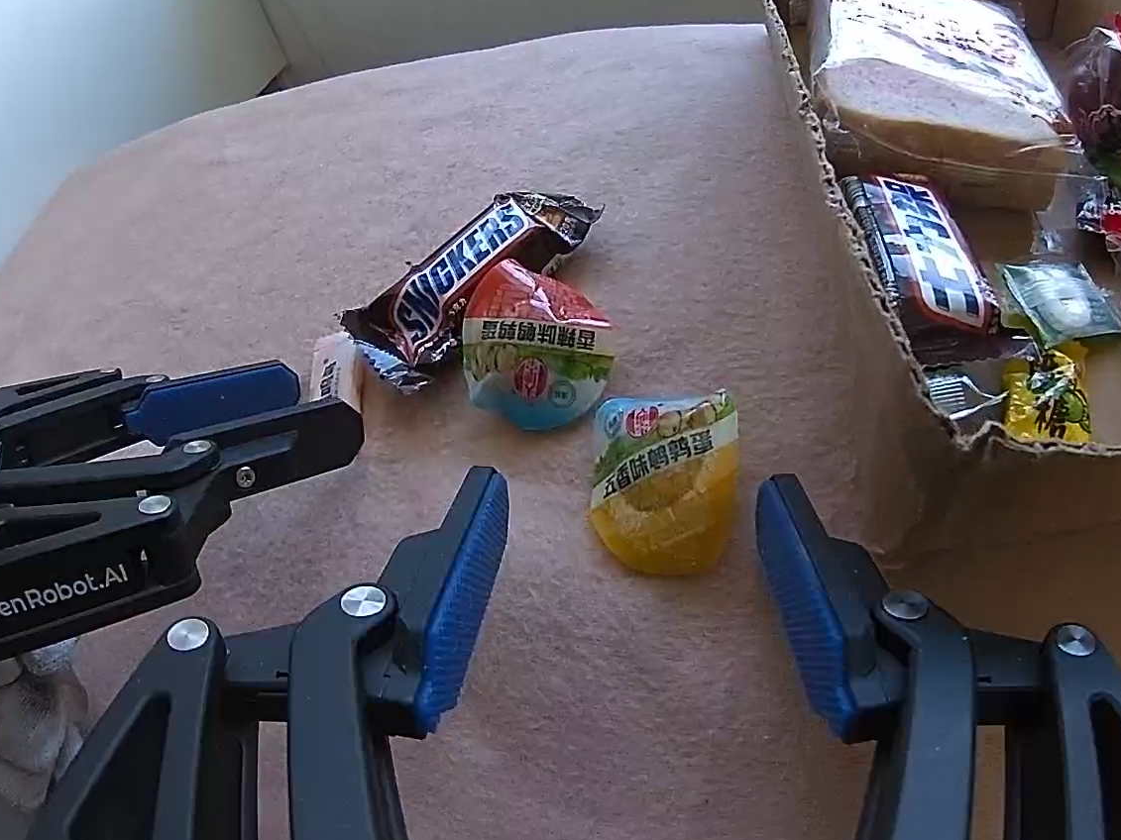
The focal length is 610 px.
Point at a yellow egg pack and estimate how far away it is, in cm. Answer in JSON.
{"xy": [666, 488], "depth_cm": 12.5}
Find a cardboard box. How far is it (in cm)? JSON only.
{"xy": [1117, 488], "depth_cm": 7.3}
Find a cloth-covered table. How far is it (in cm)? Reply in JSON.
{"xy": [621, 696], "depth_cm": 11.1}
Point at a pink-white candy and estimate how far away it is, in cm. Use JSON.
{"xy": [334, 379], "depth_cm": 17.5}
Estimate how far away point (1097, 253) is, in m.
0.15
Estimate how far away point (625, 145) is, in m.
0.23
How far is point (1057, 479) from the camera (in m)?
0.07
